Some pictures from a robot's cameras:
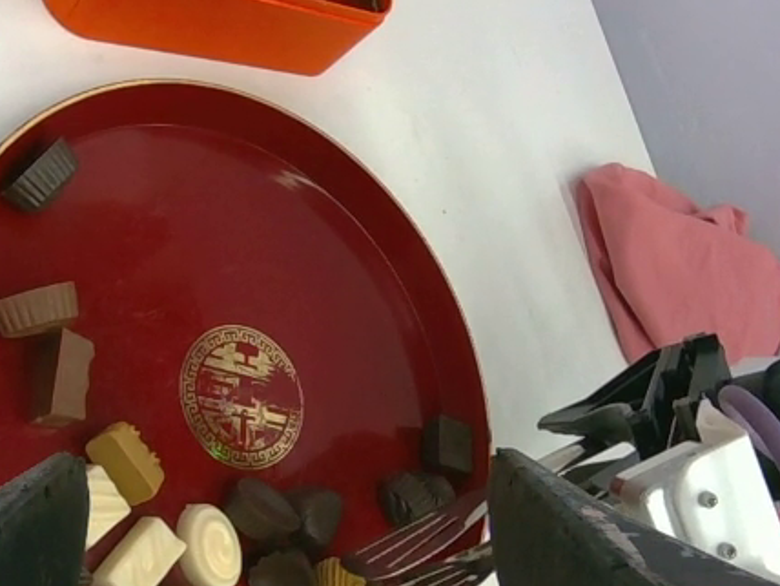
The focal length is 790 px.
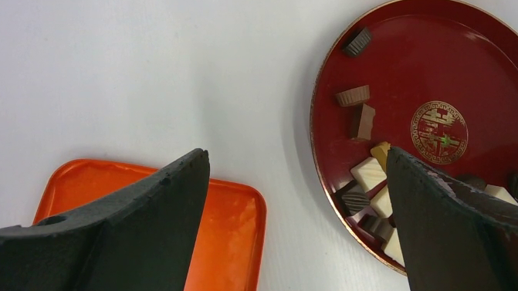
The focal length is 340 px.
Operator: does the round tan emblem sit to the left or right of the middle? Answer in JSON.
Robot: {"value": "right"}
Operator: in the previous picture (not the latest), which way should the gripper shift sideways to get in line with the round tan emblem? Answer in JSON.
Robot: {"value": "left"}
